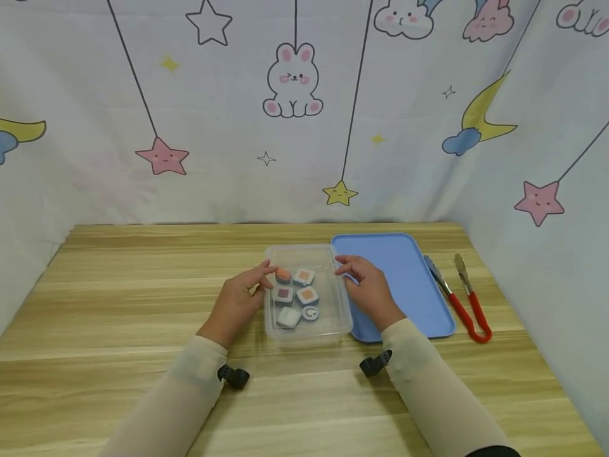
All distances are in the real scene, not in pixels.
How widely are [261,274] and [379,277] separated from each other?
0.21m

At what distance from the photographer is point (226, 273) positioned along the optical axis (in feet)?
2.29

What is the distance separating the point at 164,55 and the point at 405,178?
21.78 inches

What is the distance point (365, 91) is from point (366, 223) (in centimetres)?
39.7

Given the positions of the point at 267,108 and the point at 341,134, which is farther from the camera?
the point at 341,134

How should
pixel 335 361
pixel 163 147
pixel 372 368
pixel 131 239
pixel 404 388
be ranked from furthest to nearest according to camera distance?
pixel 131 239, pixel 163 147, pixel 335 361, pixel 372 368, pixel 404 388

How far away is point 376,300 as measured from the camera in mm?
529

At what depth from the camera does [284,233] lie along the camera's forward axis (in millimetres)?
827

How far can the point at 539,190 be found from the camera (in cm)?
60.3

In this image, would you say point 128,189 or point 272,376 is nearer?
point 272,376

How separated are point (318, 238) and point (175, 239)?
35.7 centimetres

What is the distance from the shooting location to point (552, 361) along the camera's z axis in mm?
566

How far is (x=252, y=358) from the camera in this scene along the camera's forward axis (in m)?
0.56

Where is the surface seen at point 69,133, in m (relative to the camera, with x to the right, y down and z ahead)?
(-0.444, -0.199, 0.605)

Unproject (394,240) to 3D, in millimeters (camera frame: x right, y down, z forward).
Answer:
(224, 33, 766)

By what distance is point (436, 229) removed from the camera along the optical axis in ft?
2.82

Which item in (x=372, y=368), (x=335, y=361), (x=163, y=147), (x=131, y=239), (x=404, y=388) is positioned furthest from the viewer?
(x=131, y=239)

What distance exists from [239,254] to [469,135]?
1.972 feet

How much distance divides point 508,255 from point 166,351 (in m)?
0.73

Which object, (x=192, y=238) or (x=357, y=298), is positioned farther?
(x=192, y=238)

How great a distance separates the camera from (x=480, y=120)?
0.66 m

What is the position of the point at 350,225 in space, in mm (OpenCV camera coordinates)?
(128, -10, 860)

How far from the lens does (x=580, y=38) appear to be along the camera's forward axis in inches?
20.25
